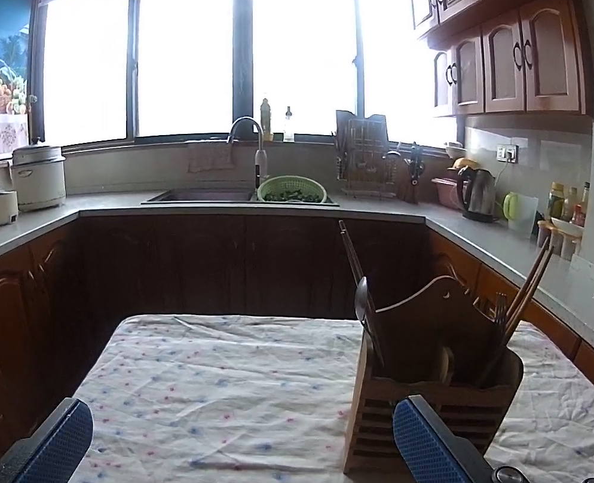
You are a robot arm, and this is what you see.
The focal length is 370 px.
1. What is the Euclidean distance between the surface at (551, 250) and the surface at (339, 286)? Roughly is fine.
Around 4 feet.
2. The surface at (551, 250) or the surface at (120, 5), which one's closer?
The surface at (551, 250).
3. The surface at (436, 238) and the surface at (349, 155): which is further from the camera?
The surface at (349, 155).
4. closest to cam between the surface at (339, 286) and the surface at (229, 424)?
The surface at (229, 424).
